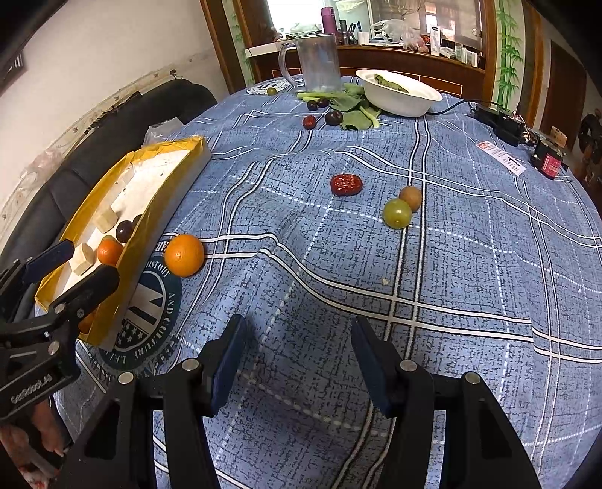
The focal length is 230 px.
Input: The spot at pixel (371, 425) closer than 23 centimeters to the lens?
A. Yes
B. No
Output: A
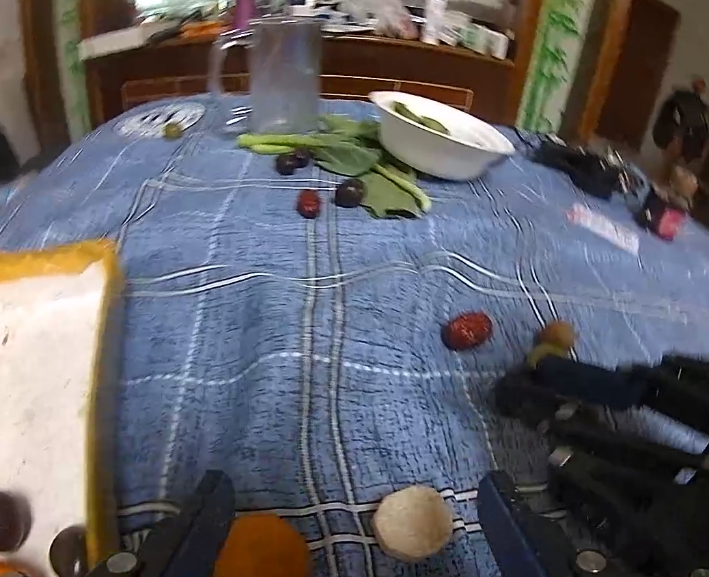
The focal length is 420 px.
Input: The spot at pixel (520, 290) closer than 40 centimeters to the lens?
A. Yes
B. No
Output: A
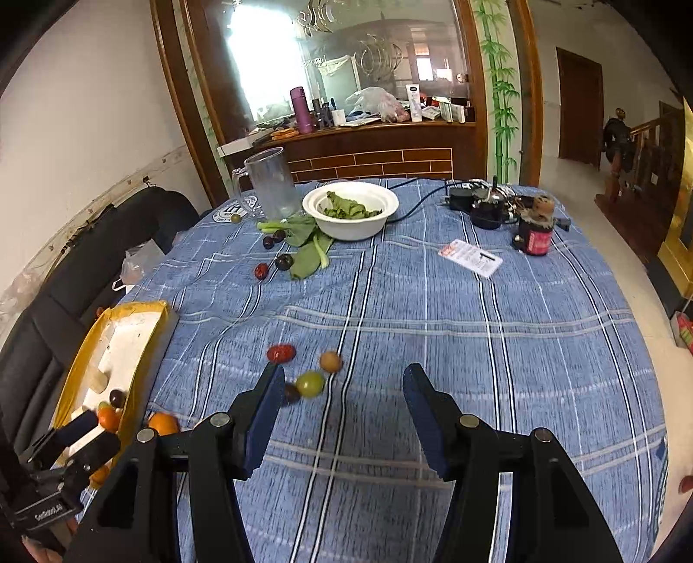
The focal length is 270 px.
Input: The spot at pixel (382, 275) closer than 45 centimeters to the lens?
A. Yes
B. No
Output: A
